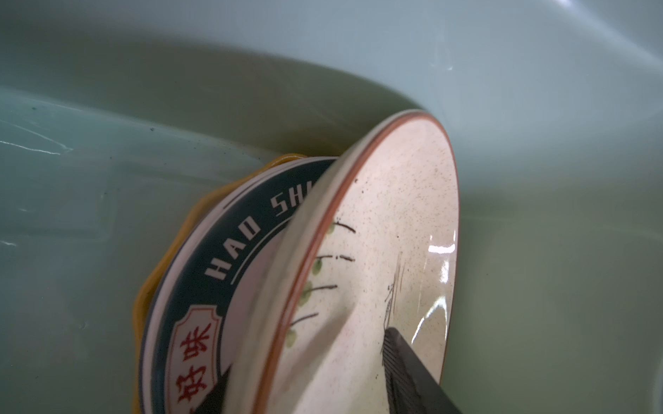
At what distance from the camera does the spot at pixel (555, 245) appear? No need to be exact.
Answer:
14 cm
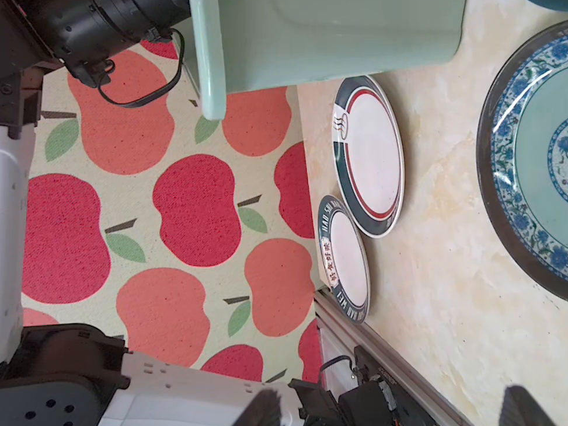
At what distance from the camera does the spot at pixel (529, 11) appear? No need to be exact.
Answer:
21 cm
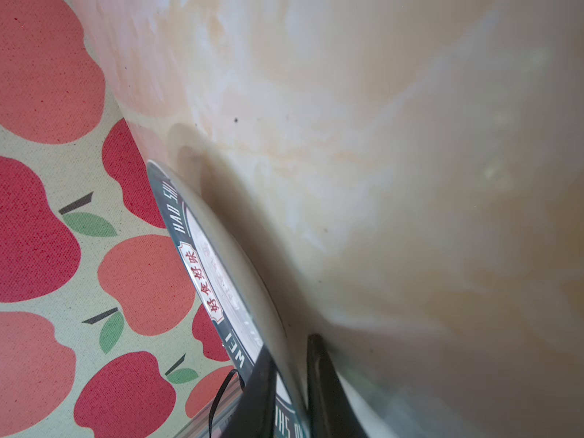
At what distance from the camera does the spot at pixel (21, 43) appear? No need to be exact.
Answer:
29 cm
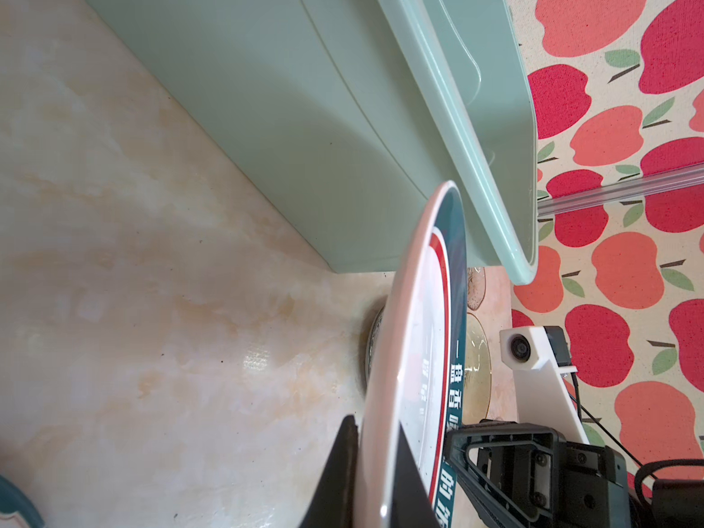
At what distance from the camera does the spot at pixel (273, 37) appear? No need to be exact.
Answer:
16 cm
